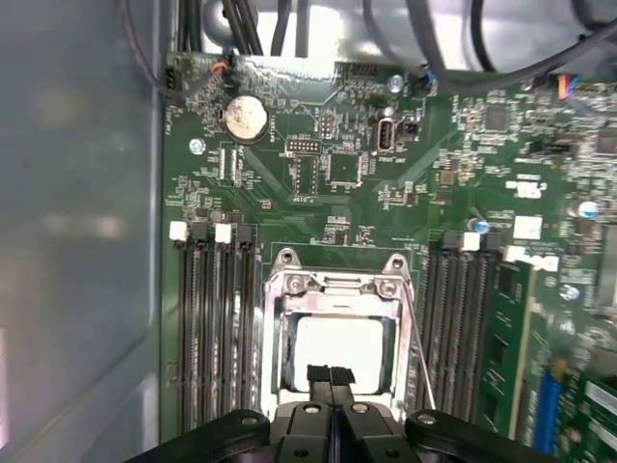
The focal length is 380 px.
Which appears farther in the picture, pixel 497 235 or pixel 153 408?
pixel 153 408

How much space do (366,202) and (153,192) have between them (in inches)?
4.17

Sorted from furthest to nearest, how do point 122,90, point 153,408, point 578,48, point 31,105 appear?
point 153,408 → point 578,48 → point 122,90 → point 31,105

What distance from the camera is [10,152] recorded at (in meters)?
0.09

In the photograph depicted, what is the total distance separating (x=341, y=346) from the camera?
0.19 metres

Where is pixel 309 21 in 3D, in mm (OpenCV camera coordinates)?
(1, -112, 198)

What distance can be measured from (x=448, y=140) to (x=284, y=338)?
0.13 m

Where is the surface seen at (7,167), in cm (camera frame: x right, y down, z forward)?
(-7.4, -1.7, 9.3)

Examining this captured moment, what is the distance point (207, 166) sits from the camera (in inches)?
7.49

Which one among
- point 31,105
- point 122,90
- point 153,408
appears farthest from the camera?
point 153,408

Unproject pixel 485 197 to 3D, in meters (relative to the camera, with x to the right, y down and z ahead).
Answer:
(0.091, -0.020, 0.196)

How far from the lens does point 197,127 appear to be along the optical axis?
188 mm

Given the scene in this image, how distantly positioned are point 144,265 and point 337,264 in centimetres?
9.5

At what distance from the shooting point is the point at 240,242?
0.18m

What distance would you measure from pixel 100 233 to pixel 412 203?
0.464 feet

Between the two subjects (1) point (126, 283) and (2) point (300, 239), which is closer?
(1) point (126, 283)

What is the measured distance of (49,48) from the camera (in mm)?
106

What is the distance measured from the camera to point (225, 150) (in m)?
0.19

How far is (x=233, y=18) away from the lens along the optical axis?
19.1 centimetres

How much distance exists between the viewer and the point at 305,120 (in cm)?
18.9

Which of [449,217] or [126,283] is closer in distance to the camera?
[126,283]

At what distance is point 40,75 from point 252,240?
10.8cm

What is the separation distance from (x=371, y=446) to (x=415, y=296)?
0.12m
